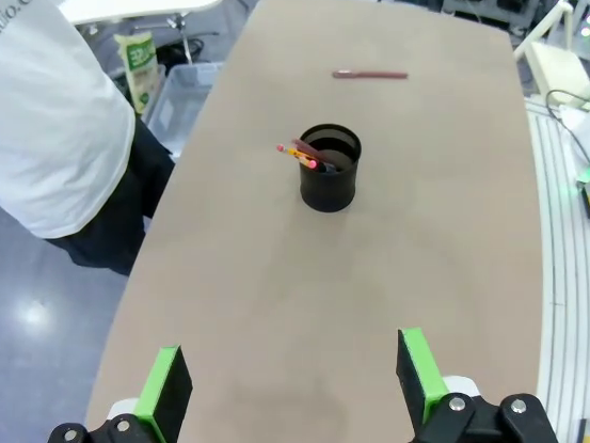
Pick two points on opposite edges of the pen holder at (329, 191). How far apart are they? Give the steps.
Physical size ≈ 12.4 cm
Opposite edges: (328, 212), (332, 124)
Size in pixels = √((332 - 328)² + (212 - 124)²) = 88 px
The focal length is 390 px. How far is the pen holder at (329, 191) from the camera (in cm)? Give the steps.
Distance = focal length × physical size / size in pixels = 390 × 12.4 / 88 = 55.0 cm
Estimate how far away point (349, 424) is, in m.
0.44
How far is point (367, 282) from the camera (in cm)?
51.0
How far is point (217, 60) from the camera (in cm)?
209.4
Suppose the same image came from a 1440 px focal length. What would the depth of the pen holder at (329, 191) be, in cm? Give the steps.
Distance = focal length × physical size / size in pixels = 1440 × 12.4 / 88 = 202.9 cm
